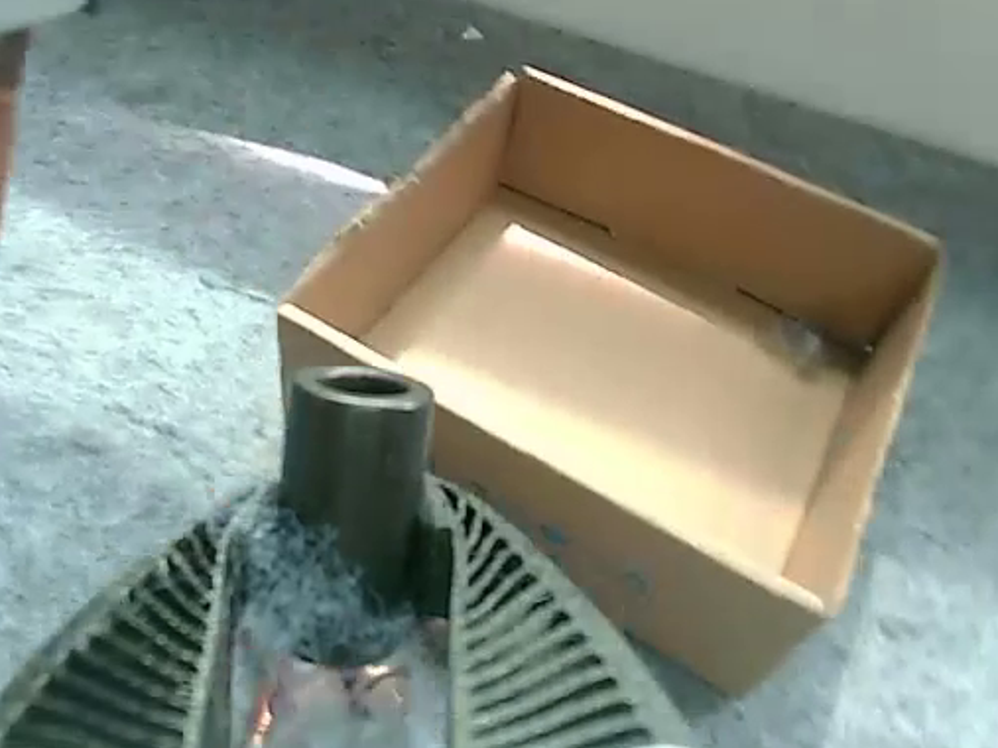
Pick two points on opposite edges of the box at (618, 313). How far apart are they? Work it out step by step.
Actual size ≈ 16.6 cm
Endpoints: (419, 164), (871, 503)
Size in pixels = √((871 − 419)² + (503 − 164)²) = 565 px
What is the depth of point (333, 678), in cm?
10.8
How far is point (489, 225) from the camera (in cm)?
34.9
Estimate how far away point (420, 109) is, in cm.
40.0
